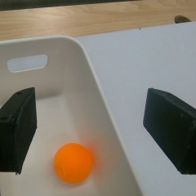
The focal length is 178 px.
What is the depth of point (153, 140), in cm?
24.2
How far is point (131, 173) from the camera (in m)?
0.12
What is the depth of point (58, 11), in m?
0.35
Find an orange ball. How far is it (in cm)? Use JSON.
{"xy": [73, 162], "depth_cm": 18.0}
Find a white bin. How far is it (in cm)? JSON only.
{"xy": [71, 49], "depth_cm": 17.3}
